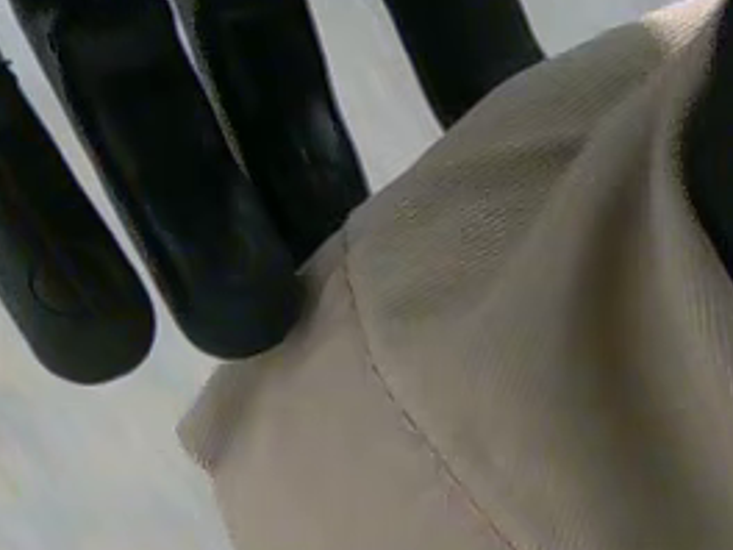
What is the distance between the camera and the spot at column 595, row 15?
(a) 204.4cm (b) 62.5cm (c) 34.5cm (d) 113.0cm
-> b
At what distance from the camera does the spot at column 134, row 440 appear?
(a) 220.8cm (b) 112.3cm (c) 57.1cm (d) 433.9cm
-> c
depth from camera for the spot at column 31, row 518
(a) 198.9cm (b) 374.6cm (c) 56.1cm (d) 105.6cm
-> c
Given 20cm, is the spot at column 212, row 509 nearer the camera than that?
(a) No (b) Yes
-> a
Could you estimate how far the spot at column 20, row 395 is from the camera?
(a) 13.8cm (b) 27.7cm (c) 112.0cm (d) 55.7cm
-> d
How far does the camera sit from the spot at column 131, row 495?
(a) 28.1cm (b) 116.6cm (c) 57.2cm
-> c
